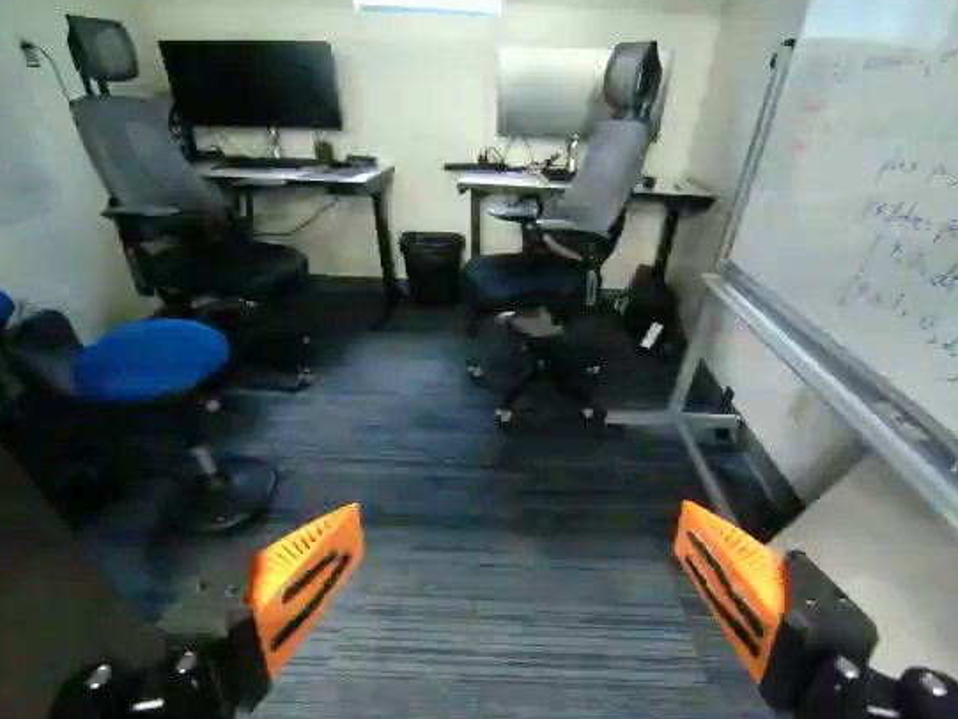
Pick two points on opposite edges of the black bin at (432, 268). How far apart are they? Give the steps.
Physical span: about 40.8 cm
Edges: (432, 232), (432, 305)
Span in the image = 305 - 232 = 73 px
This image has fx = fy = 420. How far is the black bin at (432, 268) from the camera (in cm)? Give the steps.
Depth = focal length * physical span / span in the image = 420 * 40.8 / 73 = 234.7 cm
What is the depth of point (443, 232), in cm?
250.3
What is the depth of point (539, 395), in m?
1.897
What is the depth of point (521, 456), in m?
1.576
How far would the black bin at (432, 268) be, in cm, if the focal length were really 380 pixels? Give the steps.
Depth = focal length * physical span / span in the image = 380 * 40.8 / 73 = 212.4 cm
